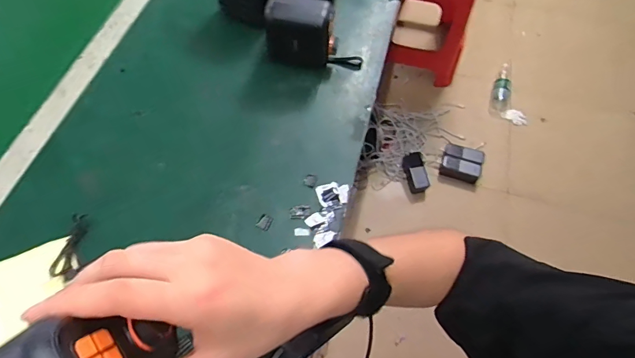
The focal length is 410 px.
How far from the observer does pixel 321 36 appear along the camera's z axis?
0.58m

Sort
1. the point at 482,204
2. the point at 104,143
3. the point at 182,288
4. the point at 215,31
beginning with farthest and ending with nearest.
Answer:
the point at 482,204 > the point at 215,31 > the point at 104,143 > the point at 182,288

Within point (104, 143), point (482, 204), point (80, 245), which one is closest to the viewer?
point (80, 245)

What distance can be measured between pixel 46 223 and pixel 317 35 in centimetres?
41.1

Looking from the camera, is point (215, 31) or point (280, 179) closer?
point (280, 179)

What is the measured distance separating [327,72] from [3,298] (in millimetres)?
489

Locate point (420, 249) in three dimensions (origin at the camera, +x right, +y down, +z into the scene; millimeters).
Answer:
(98, 67, 394)

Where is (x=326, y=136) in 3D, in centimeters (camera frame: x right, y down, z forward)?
(1.2, -5.9, 57.5)

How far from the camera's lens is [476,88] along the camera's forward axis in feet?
5.03

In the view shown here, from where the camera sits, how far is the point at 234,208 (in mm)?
500

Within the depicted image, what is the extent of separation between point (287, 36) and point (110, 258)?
16.82 inches

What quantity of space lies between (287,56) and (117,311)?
1.508 feet

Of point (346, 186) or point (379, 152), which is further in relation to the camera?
point (379, 152)

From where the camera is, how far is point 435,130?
1532mm

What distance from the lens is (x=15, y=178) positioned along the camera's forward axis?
1.653ft

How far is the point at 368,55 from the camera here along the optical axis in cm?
63.4

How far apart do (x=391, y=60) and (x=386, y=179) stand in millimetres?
531

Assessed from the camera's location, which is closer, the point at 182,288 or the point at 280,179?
the point at 182,288

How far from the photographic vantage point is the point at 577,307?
10.90 inches

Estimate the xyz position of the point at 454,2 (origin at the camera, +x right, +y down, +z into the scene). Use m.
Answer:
(0.467, -0.598, 1.405)

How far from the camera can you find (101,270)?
0.21 m

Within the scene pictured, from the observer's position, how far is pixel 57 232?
1.540ft

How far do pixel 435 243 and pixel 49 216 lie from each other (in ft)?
1.41
